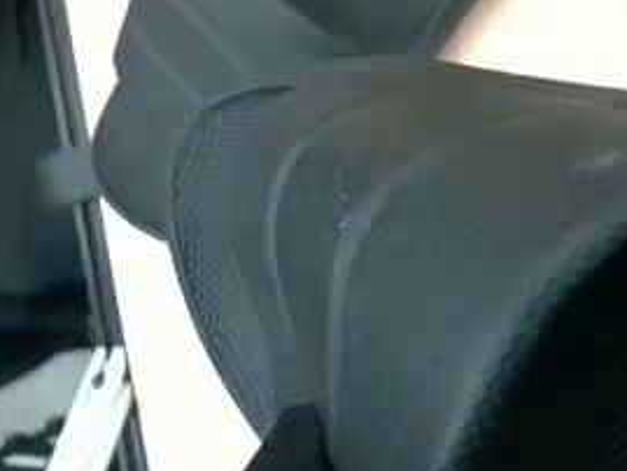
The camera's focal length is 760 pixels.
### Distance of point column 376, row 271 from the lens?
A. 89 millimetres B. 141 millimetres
A. 89 millimetres

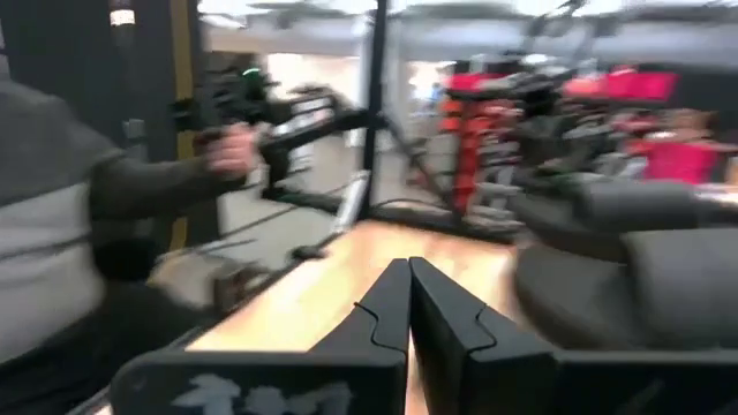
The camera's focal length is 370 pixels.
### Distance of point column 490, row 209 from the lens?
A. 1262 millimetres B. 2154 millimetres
B. 2154 millimetres

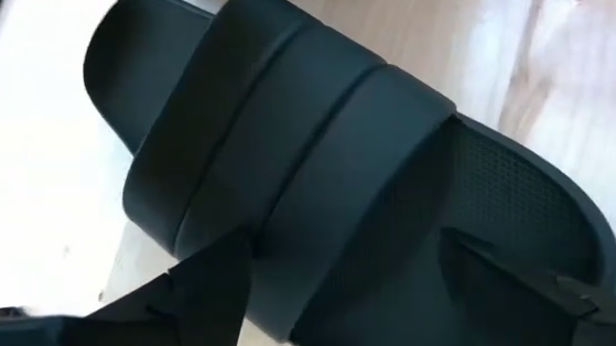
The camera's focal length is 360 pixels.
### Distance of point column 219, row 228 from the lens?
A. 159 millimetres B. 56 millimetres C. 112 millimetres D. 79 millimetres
C. 112 millimetres

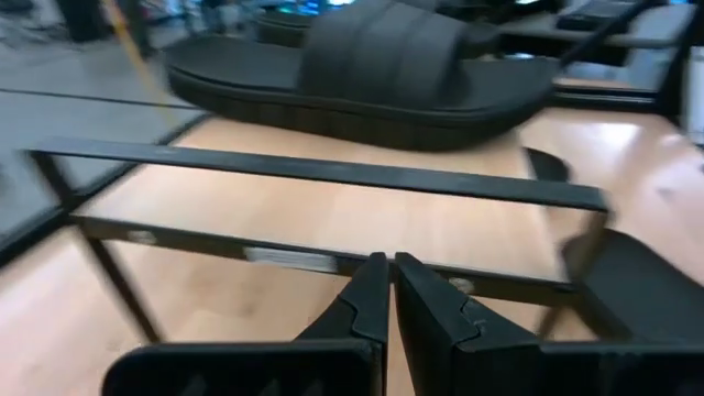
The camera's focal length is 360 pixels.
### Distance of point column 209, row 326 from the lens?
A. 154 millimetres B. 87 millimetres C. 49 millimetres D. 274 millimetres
D. 274 millimetres

